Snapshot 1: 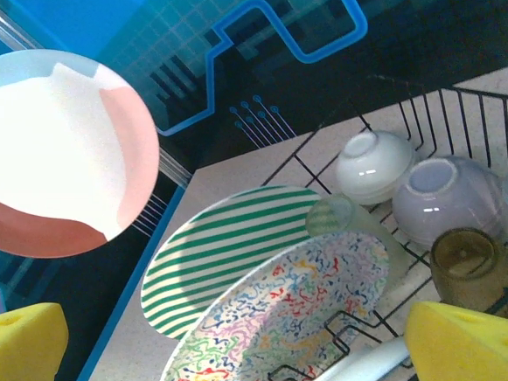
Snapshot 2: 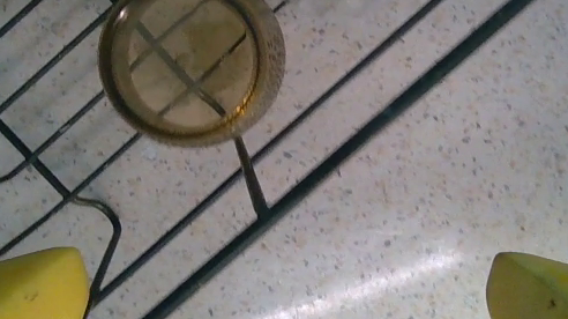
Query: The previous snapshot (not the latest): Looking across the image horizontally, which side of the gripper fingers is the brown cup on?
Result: Right.
